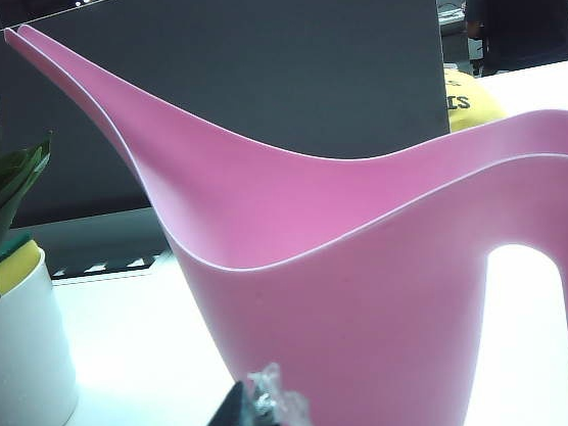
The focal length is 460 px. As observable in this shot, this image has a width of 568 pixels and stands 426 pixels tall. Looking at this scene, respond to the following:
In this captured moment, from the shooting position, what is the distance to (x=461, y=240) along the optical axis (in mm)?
162

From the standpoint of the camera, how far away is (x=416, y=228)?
15.5 centimetres

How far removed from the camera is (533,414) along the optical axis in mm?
299

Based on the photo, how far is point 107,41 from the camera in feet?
2.110

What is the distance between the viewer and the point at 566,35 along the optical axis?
2.633 meters

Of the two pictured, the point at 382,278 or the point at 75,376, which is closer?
the point at 382,278

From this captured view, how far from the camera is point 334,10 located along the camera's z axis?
1.876 ft

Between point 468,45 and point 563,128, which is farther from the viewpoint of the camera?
point 468,45

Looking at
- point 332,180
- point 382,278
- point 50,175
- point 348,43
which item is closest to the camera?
point 382,278

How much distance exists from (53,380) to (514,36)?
3.061 metres

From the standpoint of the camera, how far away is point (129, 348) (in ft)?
1.540

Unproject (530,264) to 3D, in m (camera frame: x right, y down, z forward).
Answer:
(0.238, 0.049, 0.447)

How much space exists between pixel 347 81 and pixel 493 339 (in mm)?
372

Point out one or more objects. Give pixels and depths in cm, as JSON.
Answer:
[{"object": "pot", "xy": [6, 372], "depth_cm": 33.9}, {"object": "watering can", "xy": [370, 300], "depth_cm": 17.0}]

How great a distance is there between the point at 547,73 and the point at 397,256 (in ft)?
3.845

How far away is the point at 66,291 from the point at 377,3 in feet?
1.761

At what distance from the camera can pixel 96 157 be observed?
0.742m

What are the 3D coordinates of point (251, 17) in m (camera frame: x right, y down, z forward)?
(-0.041, -0.249, 0.594)
